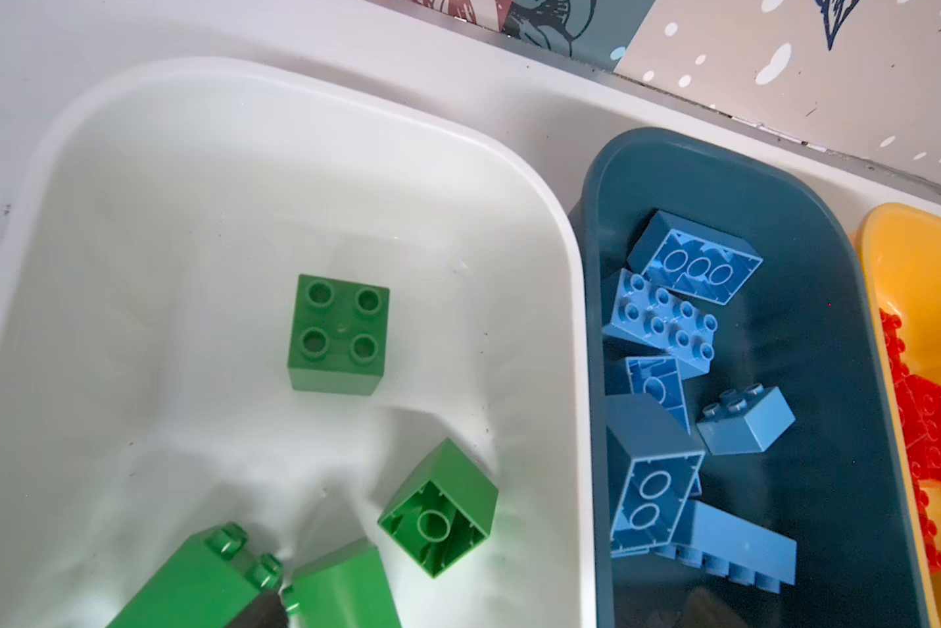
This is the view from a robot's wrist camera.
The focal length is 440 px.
For the white container at (218, 178) to reach the dark teal container at (845, 623), which vertical direction in the image does it need to move?

Down

In this photo, with respect to the green lego at (337, 354), does the yellow container at (938, 280) appear left or right?

Right

Along the camera's axes, how far is it from the white container at (218, 178) to the green lego at (337, 354) in each of left/right, up/down and forward/back? In centimeters, please.

5.1 cm right, then 6.3 cm down, then 1.8 cm back

How should the gripper move sideways to get away from the dark teal container at (845, 623): to the left or to the right?

Left

The white container at (218, 178) is staying where it is; to get the yellow container at (938, 280) there, must it go farther from the camera or closer to it?

Closer

Picture-wise, is the yellow container at (938, 280) up or down from the white container at (218, 178)?

Down

With the camera as the reference point, is the yellow container at (938, 280) farther or closer than the dark teal container at (845, 623)?

Farther

